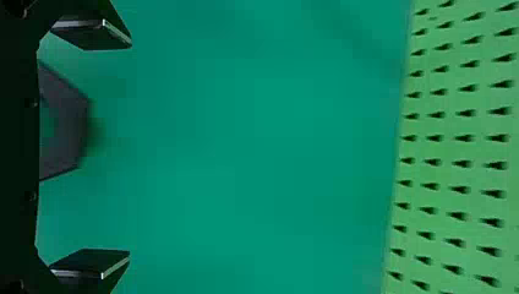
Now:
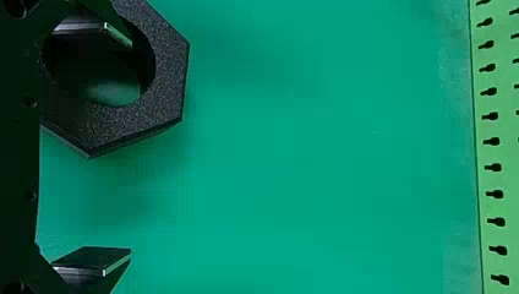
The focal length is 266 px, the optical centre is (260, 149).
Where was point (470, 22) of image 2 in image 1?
[407, 50]
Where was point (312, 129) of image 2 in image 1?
[238, 145]
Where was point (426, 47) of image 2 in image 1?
[360, 72]
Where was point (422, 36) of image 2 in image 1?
[358, 62]
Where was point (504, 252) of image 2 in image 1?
[402, 254]
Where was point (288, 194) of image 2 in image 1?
[209, 202]
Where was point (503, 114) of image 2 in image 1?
[419, 138]
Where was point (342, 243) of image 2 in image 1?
[256, 244]
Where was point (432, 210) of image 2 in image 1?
[345, 217]
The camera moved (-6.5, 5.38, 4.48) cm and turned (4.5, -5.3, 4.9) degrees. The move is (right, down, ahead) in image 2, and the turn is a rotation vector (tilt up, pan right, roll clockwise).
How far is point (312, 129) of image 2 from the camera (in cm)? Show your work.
Same point in image 1: (238, 145)
Lens distortion: small
Corrected for the turn = (238, 145) rotated by (-4.5, 5.3, -4.9) degrees = (263, 167)
Parallax in x = 263 − 312 = -49 px
Pixels from centre = 263 − 260 = 3 px
Depth = (focal length × move right − pixels from centre × move ahead) ÷ parallax = (266 × (-6.5) − 3 × 4.48) ÷ (-49) = (-1729 − 13.44) ÷ (-49) = -1742.44 ÷ (-49) = 35.6 cm
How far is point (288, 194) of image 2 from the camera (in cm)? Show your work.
Same point in image 1: (209, 202)
Lens distortion: small
Corrected for the turn = (209, 202) rotated by (-4.5, 5.3, -4.9) degrees = (239, 226)
Parallax in x = 239 − 288 = -49 px
Pixels from centre = 239 − 260 = -21 px
Depth = (focal length × move right − pixels from centre × move ahead) ÷ parallax = (266 × (-6.5) − (-21) × 4.48) ÷ (-49) = (-1729 − (-94.08)) ÷ (-49) = -1634.92 ÷ (-49) = 33.4 cm
